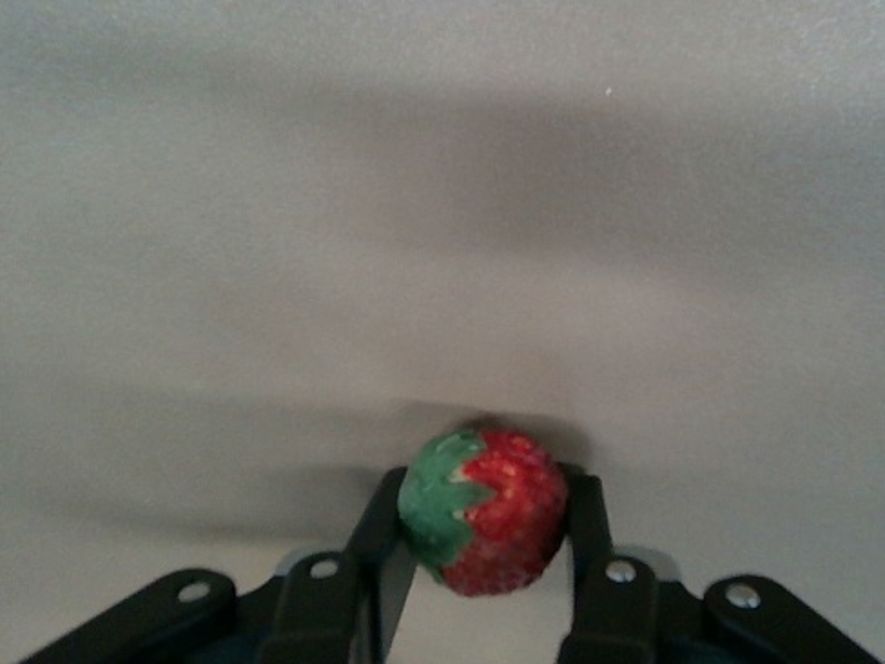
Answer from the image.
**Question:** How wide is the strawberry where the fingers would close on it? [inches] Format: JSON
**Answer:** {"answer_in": 1.2}

